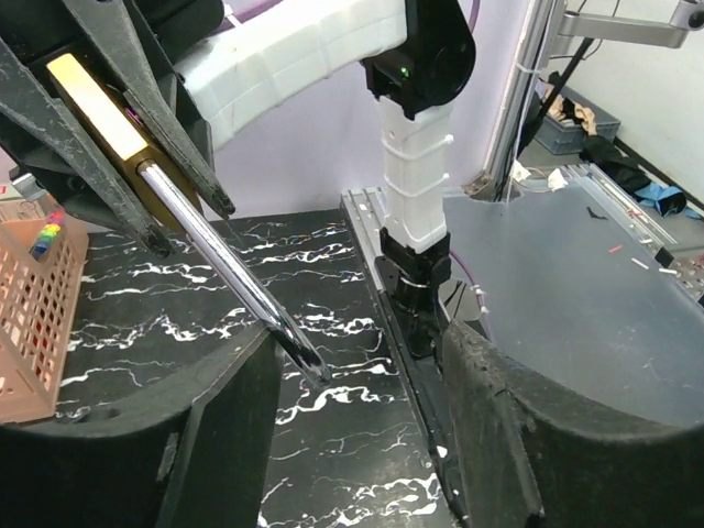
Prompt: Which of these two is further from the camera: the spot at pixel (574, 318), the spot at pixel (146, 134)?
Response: The spot at pixel (574, 318).

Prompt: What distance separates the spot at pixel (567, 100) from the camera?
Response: 264.9 centimeters.

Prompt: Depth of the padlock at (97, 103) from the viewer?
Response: 14.1 centimeters.

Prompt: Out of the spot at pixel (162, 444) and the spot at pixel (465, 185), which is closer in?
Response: The spot at pixel (162, 444).

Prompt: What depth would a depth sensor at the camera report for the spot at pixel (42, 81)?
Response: 15.1 centimeters.

